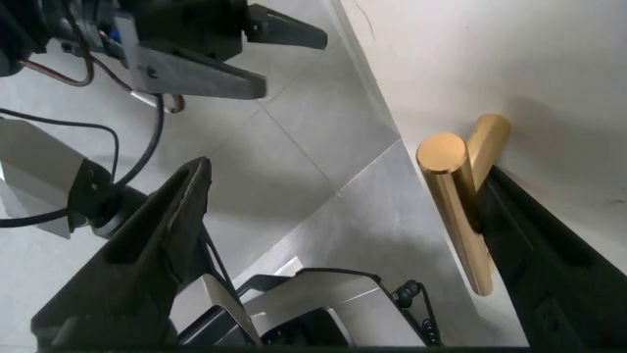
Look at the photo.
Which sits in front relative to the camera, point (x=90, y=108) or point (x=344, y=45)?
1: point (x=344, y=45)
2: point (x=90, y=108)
2

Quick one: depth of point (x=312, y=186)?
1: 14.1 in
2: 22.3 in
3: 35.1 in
3

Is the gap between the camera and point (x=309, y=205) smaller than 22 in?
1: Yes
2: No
2

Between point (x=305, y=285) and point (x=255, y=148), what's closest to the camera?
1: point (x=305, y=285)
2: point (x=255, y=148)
1

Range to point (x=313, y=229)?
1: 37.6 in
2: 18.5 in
1

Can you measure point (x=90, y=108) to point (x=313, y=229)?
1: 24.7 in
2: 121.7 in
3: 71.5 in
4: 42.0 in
1

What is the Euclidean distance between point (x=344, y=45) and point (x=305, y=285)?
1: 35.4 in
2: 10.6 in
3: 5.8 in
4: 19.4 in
4

